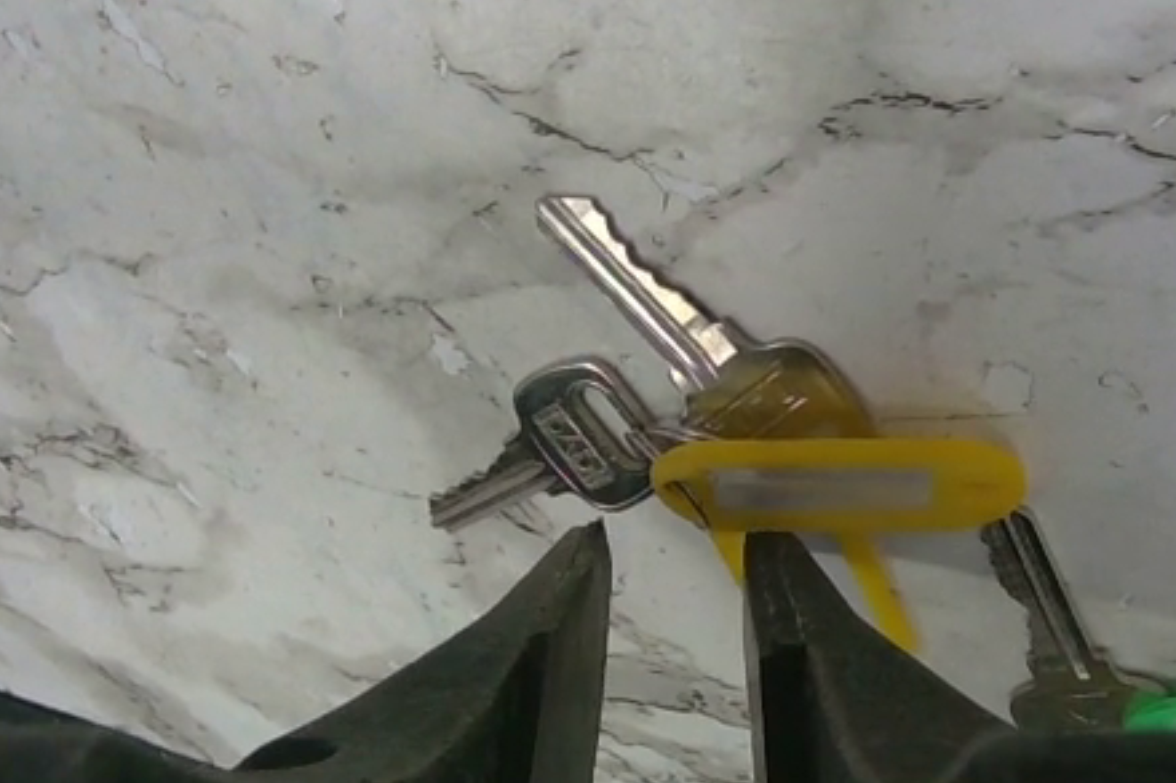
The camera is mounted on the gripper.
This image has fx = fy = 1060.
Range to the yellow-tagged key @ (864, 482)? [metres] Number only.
0.139

